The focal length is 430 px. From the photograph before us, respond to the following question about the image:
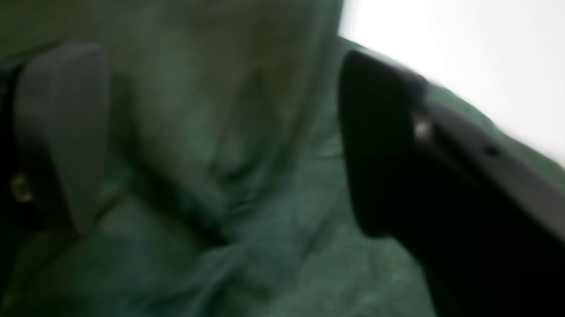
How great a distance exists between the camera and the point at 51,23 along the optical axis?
0.151 metres

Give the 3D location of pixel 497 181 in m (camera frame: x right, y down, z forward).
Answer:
(0.030, 0.003, 0.066)

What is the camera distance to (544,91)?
0.213 m

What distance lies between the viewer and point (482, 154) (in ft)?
0.235

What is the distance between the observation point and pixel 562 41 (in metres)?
0.207

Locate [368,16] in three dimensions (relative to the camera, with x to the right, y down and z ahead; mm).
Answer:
(37, -62, 189)

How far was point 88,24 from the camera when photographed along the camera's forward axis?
0.153 m

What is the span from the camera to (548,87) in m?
0.212

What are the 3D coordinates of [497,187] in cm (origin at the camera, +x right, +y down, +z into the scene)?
(2.9, 0.4, 6.5)

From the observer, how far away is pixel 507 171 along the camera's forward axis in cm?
6.8

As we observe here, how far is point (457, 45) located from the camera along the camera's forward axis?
0.199 metres

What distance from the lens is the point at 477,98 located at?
208 mm
